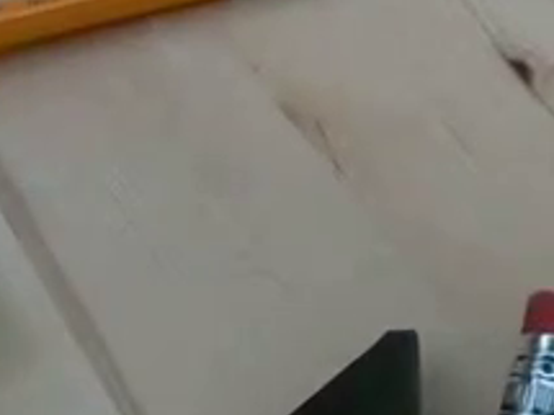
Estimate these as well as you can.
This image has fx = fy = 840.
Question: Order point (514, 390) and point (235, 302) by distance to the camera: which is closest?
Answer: point (514, 390)

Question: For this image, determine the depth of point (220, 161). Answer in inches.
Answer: about 5.2 inches

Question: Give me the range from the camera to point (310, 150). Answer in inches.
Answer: about 5.1 inches

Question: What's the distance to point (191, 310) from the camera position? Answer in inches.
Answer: about 4.8 inches

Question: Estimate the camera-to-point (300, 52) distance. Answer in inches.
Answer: about 5.4 inches

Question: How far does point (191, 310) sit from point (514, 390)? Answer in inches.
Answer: about 2.0 inches

